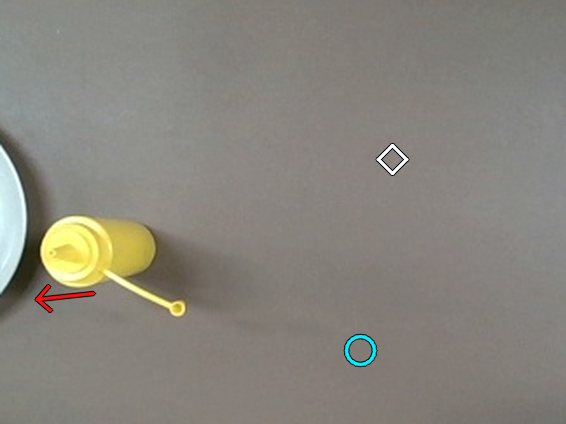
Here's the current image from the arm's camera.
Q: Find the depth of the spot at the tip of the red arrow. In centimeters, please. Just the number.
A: 59.7
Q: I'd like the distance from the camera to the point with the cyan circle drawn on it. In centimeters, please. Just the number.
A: 58.5
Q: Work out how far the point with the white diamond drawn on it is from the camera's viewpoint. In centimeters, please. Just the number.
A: 58.9
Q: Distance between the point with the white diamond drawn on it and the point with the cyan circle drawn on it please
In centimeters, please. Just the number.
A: 16.8
